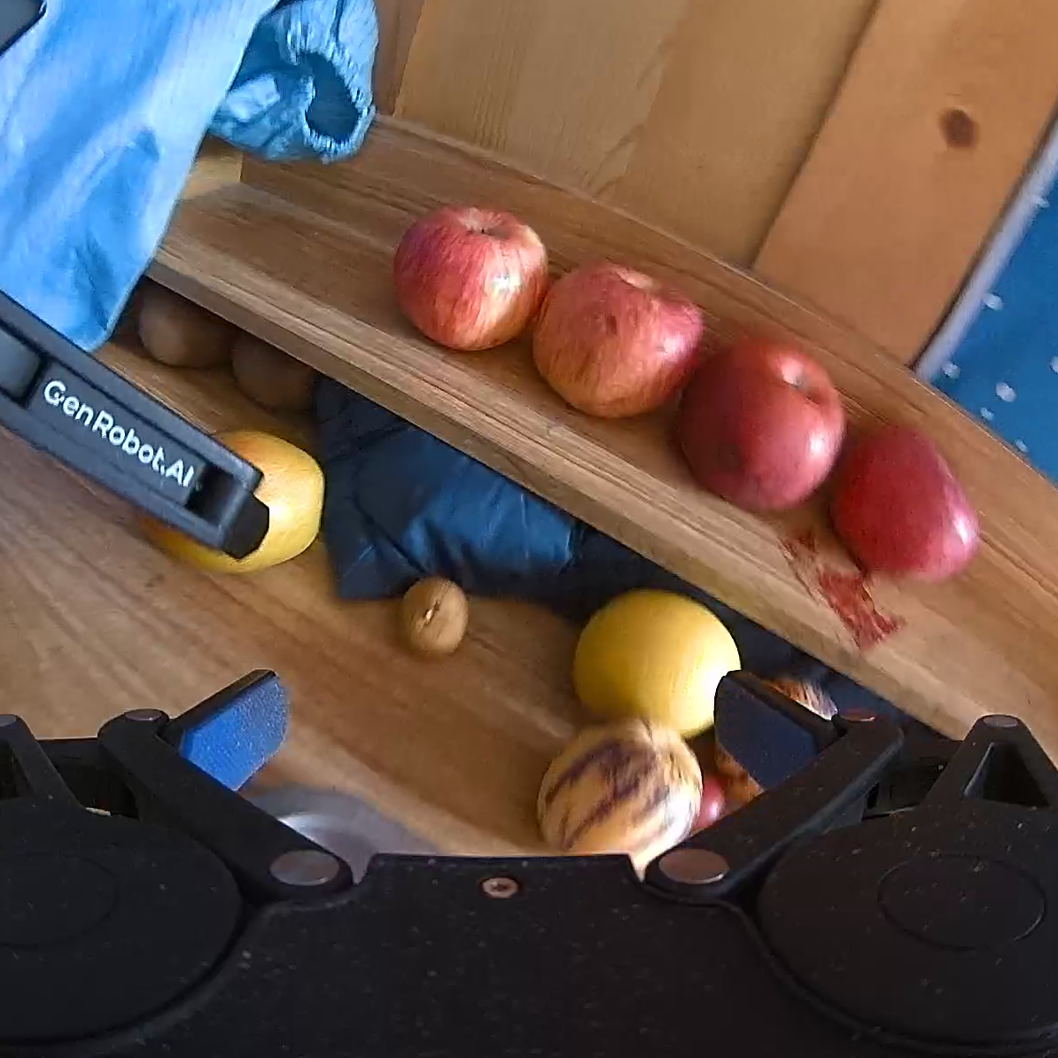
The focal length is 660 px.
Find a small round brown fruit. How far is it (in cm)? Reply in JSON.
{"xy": [436, 608], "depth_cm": 24.0}
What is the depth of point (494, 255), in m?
0.244
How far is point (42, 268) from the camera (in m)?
0.249
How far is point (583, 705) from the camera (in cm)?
25.5
